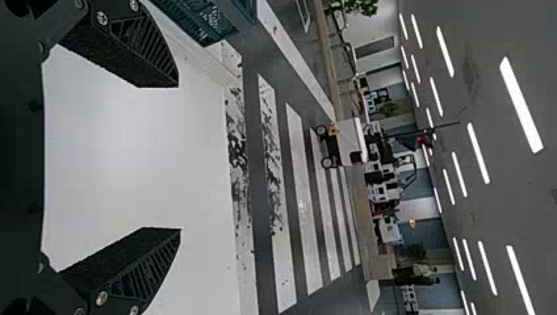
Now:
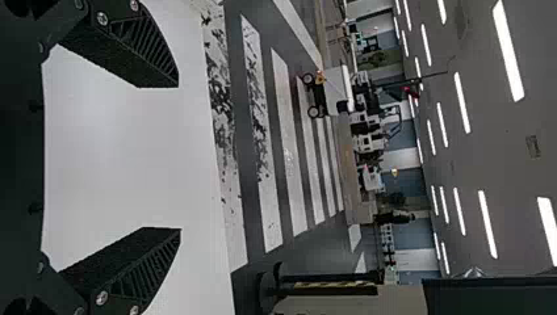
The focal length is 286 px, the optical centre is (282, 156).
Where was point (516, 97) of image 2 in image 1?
[535, 149]
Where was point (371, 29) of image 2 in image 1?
[381, 82]
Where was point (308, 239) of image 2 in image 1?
[323, 297]
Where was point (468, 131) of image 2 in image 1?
[487, 181]
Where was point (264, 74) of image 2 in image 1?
[279, 127]
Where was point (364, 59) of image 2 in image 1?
[375, 110]
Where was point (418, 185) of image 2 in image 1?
[439, 237]
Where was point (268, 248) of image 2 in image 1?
[281, 309]
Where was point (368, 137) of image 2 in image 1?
[383, 186]
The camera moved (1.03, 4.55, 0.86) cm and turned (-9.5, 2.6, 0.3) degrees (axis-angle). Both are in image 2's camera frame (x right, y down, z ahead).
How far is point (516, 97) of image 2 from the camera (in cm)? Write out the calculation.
Match in image 1: (535, 149)
Lens distortion: small
Without the rotation = (535, 149) rotated by (9.5, -2.6, -0.3) degrees = (517, 101)
Parallax in y = 101 − 97 = 4 px, too small to triangulate
Depth ≈ 340.3 cm
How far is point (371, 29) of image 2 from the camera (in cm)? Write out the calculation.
Match in image 1: (381, 82)
Lens distortion: small
Without the rotation = (381, 82) rotated by (9.5, -2.6, -0.3) degrees = (372, 30)
Parallax in x = 372 − 371 = 1 px, too small to triangulate
Depth ≈ 1495.4 cm
